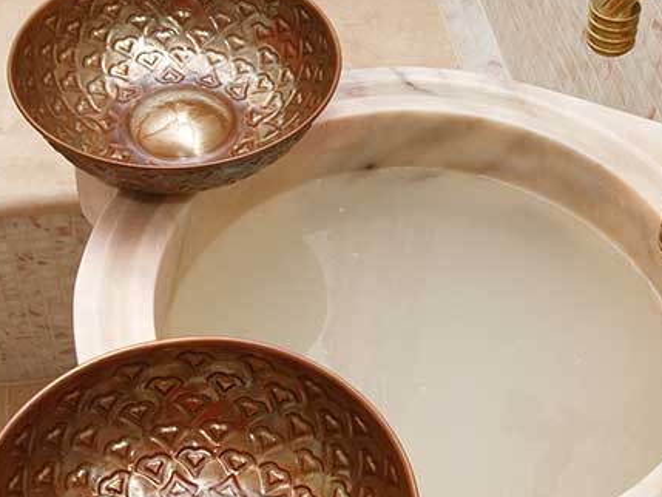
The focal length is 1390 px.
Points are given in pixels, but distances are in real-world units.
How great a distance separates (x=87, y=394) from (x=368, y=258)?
1.07 ft

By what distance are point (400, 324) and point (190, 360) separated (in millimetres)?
237

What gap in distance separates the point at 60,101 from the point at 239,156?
0.23 meters

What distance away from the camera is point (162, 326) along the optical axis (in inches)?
46.5

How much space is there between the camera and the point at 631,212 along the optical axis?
4.06 feet

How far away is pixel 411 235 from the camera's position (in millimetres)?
1299

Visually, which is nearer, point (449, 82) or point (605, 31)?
point (605, 31)

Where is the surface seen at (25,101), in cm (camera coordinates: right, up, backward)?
(-27, 13, -126)

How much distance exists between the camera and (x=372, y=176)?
1334 mm

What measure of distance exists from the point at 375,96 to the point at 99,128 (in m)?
0.26

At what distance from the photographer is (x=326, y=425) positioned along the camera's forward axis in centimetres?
105

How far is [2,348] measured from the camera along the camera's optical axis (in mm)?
1911

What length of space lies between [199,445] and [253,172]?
0.25 meters

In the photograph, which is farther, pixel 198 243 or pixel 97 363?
pixel 198 243

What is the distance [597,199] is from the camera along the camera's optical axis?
50.0 inches

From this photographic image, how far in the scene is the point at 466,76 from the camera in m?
1.32

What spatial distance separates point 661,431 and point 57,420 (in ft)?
1.59

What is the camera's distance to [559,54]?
1.70 metres

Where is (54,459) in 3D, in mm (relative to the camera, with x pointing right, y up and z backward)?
(-203, -155, -1052)

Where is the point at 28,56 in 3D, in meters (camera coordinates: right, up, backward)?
(-0.27, 0.17, -1.28)

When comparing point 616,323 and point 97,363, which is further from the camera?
point 616,323
